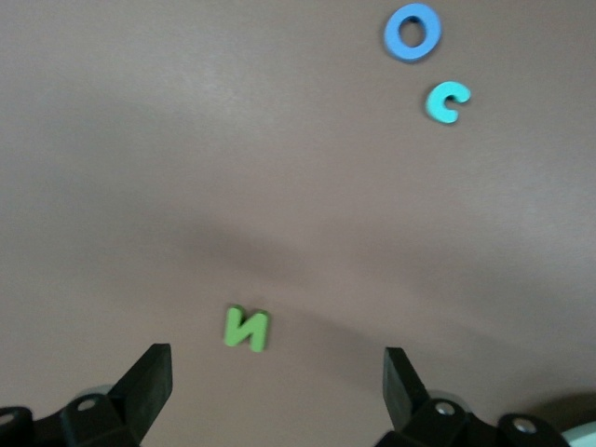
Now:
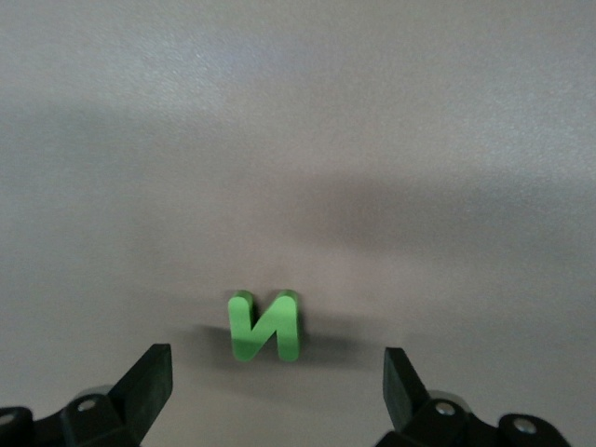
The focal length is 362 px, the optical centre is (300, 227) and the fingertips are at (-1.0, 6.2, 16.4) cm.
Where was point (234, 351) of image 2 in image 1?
[225, 339]
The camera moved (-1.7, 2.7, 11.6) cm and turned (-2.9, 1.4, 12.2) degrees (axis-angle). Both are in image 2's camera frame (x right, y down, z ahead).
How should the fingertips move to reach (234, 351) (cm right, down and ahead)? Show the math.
Same point in image 1: (225, 339)
Lens distortion: small
Corrected for the turn = (225, 339) rotated by (2.9, -1.4, -12.2) degrees = (240, 334)
Disparity in y = 334 − 351 = -17 px
Pixels from centre = 334 − 227 = 107 px
Depth = (focal length × move down − pixels from centre × move ahead) ÷ disparity = (362 × 2.7 − 107 × 11.6) ÷ (-17) = (977.4 − 1241.2) ÷ (-17) = -263.8 ÷ (-17) = 15.5 cm
Right of the camera = (x − centre x) × depth ÷ focal length = (234 − 300) × 15.5 ÷ 362 = -2.8 cm
Down from the camera = (y − centre y) × depth ÷ focal length = (351 − 227) × 15.5 ÷ 362 = 5.3 cm
From the fingertips = (right, down, depth) − fingertips = (-2.8, 5.3, 15.5) − (-1.0, 6.2, 16.4) = (-1.8, -0.9, -0.9) cm
Would closing now pinch that exact spot? yes
